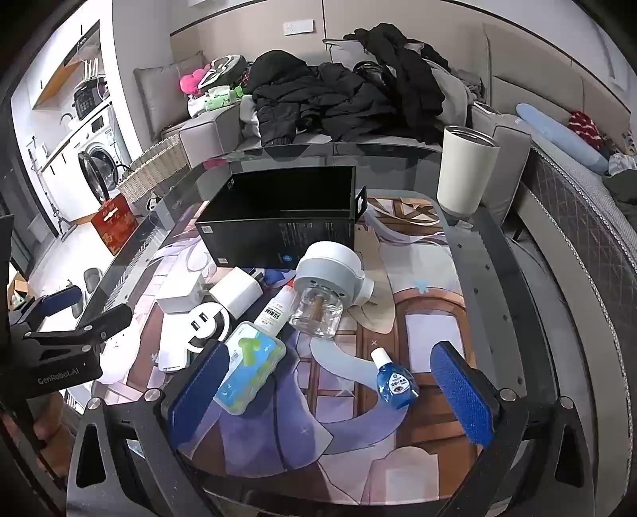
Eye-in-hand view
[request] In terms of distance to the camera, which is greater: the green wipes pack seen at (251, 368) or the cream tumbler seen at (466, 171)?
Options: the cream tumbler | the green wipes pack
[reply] the cream tumbler
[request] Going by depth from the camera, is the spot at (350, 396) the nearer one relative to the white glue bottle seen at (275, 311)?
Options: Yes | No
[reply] Yes
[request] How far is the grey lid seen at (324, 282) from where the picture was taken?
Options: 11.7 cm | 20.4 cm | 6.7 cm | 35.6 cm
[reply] 20.4 cm
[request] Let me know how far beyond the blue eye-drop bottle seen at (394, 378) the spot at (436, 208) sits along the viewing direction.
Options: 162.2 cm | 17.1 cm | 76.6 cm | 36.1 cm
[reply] 17.1 cm
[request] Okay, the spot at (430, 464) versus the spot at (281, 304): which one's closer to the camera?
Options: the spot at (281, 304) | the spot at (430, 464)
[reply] the spot at (430, 464)
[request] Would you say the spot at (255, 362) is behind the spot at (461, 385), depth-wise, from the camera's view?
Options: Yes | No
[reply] Yes
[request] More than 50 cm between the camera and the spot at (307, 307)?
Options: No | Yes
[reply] No
